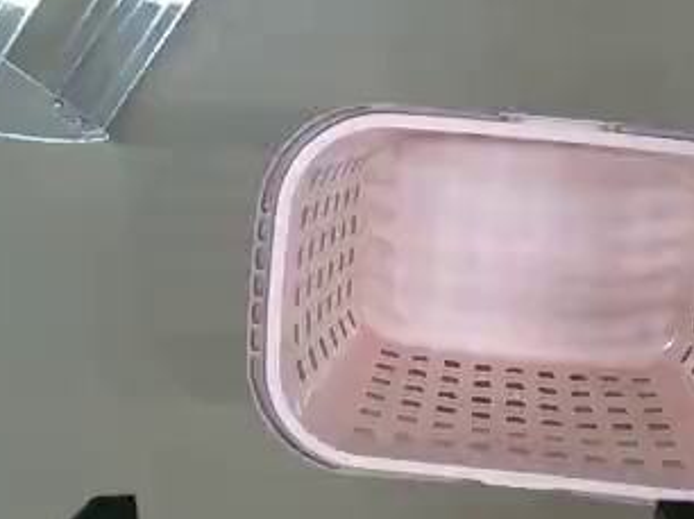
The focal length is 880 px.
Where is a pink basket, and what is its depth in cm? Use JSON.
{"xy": [513, 411], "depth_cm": 55.9}
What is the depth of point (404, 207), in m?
0.622
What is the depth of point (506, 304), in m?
0.631
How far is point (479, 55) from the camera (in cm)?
60.8
